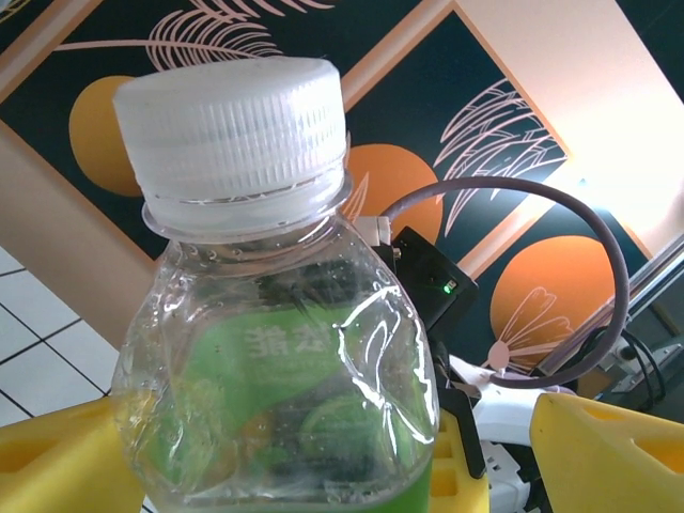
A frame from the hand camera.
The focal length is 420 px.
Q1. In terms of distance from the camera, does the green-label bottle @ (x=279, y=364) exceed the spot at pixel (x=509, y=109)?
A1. no

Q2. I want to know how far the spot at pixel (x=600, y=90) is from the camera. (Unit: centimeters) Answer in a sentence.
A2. The spot at pixel (x=600, y=90) is at a depth of 68.8 centimeters.

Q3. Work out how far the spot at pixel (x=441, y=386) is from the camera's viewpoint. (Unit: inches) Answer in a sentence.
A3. The spot at pixel (x=441, y=386) appears at a camera distance of 7.1 inches.

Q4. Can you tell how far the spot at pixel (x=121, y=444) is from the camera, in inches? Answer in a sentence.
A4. From the lens, the spot at pixel (x=121, y=444) is about 3.0 inches away.

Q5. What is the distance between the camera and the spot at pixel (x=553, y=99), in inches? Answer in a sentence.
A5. The estimated depth of the spot at pixel (x=553, y=99) from the camera is 26.9 inches.

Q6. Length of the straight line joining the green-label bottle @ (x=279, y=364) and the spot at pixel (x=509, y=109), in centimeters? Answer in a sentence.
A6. The spot at pixel (x=509, y=109) lies at a distance from the green-label bottle @ (x=279, y=364) of about 72.6 centimeters.

